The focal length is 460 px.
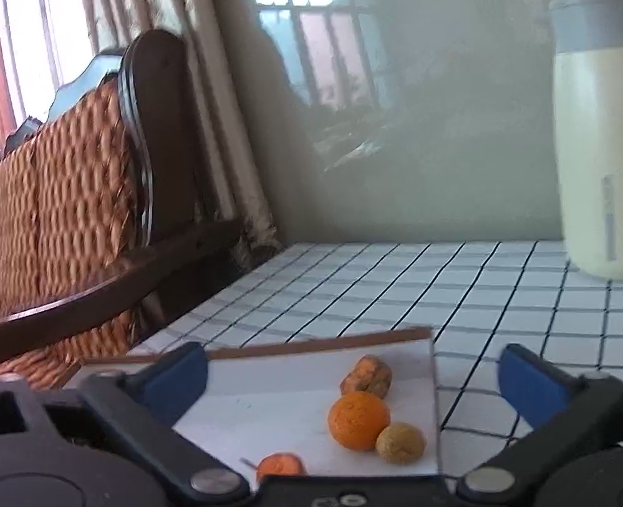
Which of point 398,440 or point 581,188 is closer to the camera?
point 398,440

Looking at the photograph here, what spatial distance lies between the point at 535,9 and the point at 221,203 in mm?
559

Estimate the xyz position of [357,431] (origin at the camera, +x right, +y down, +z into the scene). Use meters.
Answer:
(0.026, 0.109, 0.270)

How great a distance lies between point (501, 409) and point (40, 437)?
28.5cm

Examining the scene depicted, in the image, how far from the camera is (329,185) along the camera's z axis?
27.68 inches

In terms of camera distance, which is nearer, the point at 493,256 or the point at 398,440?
the point at 398,440

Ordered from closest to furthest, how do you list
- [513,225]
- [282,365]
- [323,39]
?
1. [282,365]
2. [513,225]
3. [323,39]

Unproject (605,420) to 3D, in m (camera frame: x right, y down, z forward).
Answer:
(0.052, 0.031, 0.068)

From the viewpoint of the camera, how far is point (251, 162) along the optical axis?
0.750 metres

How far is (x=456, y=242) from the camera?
60.9 cm

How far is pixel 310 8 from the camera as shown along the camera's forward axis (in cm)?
60.6

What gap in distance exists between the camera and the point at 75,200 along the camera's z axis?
78.8 centimetres

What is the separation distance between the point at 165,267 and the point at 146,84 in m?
0.281

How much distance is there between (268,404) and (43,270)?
0.843 m

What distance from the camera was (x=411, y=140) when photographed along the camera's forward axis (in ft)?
1.948

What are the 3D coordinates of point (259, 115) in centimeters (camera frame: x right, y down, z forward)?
(-8.7, -22.3, 73.3)

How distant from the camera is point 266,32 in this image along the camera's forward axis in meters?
0.666

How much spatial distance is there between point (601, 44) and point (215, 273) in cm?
62.5

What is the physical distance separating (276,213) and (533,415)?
0.708 metres

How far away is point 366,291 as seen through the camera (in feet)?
1.677

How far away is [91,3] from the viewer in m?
0.767

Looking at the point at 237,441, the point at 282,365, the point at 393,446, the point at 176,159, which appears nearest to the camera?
the point at 393,446

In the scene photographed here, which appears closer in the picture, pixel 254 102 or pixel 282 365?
pixel 282 365
